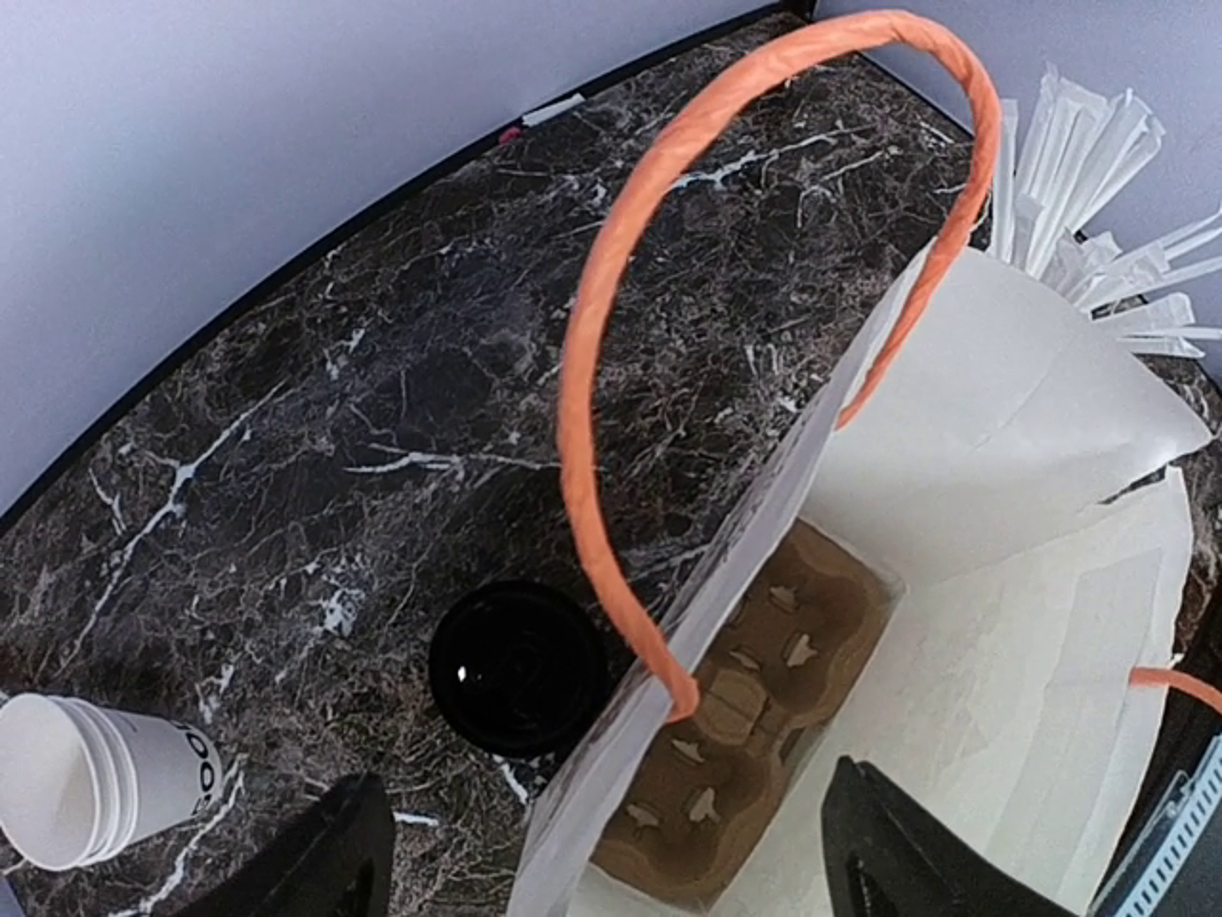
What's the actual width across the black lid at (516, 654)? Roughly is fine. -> Roughly 9 centimeters
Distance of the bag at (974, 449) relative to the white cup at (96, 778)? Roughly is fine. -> Roughly 39 centimeters
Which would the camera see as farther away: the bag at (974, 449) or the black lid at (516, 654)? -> The black lid
